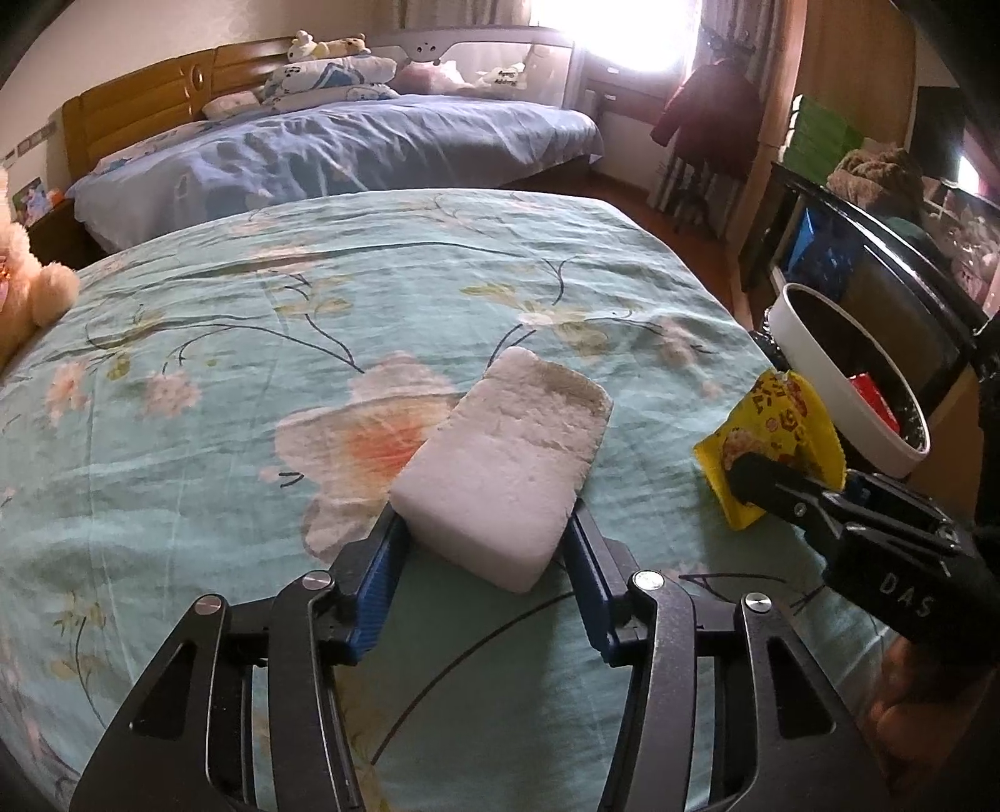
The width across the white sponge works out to 4.6 centimeters.
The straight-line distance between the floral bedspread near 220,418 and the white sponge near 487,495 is 12.8 centimeters.
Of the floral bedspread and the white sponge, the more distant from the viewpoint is the floral bedspread.
